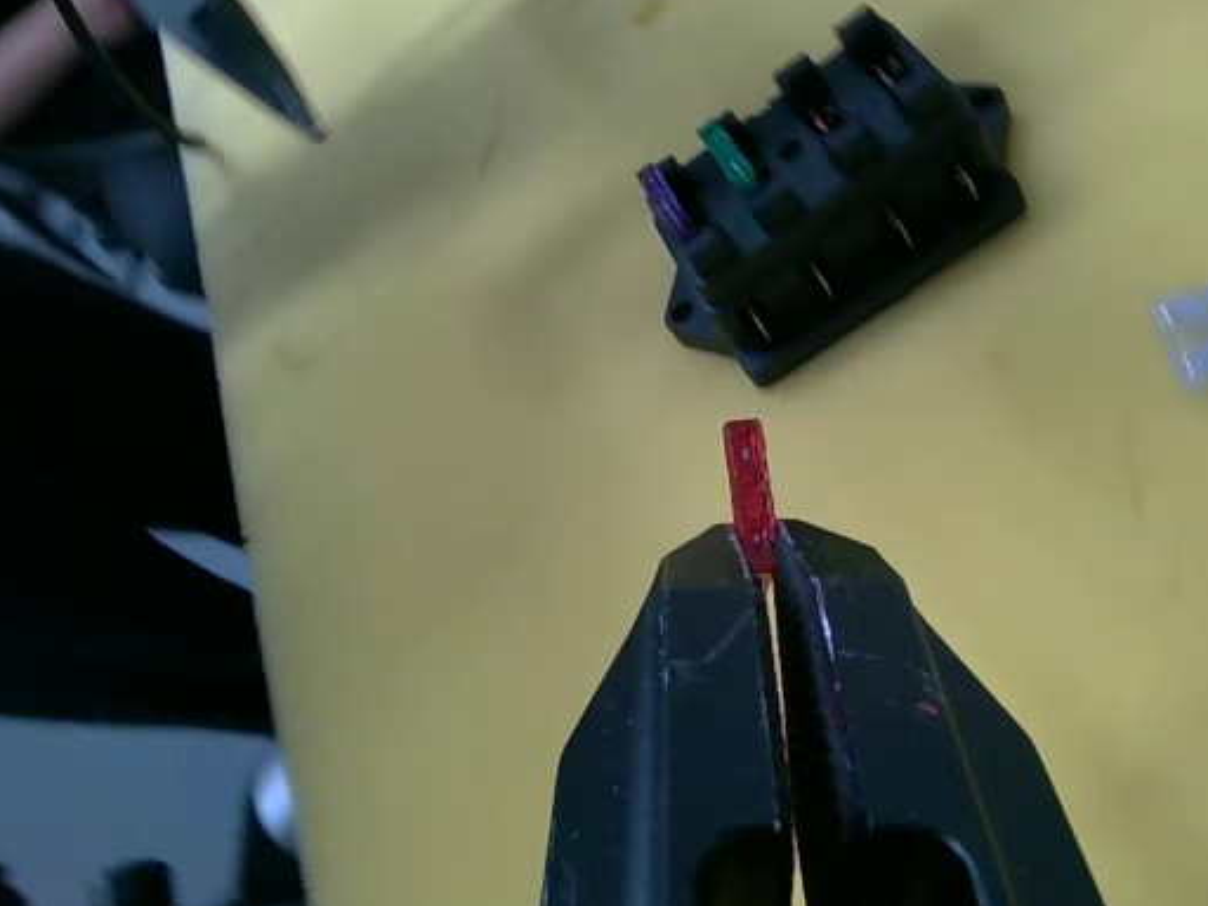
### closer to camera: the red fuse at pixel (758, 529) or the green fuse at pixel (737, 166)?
the red fuse

